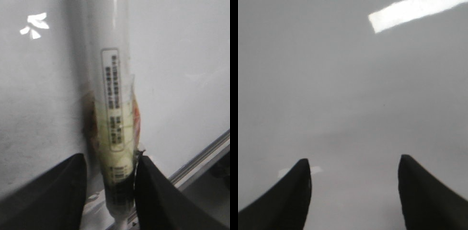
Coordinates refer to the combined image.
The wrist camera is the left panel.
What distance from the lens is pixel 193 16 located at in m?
0.116

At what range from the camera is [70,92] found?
0.317 feet

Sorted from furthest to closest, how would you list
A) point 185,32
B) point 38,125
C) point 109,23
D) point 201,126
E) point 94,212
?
point 201,126, point 94,212, point 185,32, point 38,125, point 109,23

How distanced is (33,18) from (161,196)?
7.2cm

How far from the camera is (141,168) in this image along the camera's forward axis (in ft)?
0.333

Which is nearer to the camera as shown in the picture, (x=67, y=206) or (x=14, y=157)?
(x=67, y=206)

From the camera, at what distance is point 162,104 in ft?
0.432

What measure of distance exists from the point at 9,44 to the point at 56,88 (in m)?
0.023

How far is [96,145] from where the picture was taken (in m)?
0.101

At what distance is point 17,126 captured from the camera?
90mm

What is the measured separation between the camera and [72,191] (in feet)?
0.268

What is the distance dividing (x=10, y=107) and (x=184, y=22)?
88 mm

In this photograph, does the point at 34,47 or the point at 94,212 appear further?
the point at 94,212

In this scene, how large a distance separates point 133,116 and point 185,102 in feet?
0.185

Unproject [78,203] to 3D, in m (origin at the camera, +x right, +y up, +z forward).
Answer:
(-0.014, -0.033, 0.091)

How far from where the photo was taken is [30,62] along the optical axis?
0.272 feet

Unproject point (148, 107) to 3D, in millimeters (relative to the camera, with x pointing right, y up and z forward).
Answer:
(18, 4, 126)
